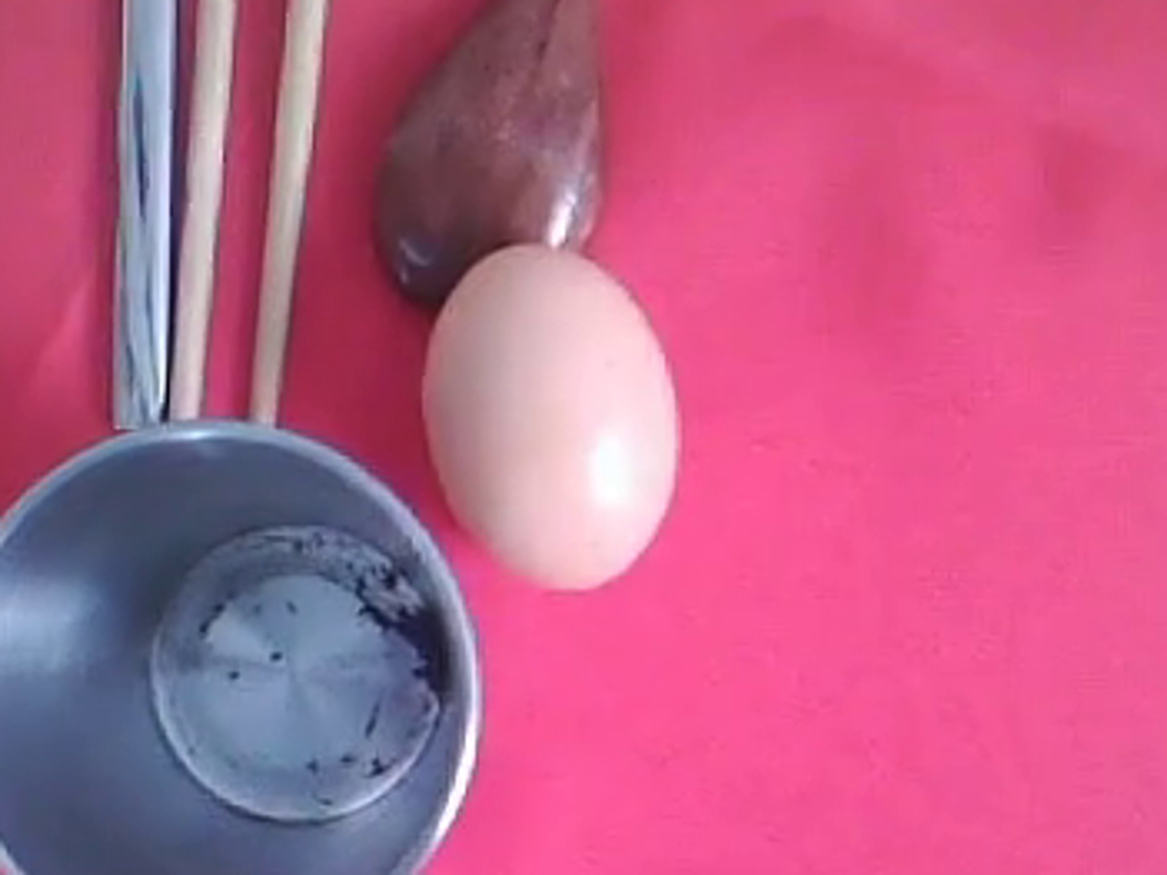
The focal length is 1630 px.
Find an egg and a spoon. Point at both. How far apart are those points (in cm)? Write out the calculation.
Egg: pixel (546, 370), depth: about 26.5 cm
Spoon: pixel (497, 144), depth: about 28.9 cm
Difference across the image: about 4.4 cm
Depth difference = 28.9 - 26.5 = 2.4 cm
Straight-line distance = sqrt(difference across the image^2 + depth difference^2) = sqrt(4.4^2 + 2.4^2) = 5.0 cm
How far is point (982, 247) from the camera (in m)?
0.292
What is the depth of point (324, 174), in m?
0.307
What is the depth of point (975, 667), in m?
0.292
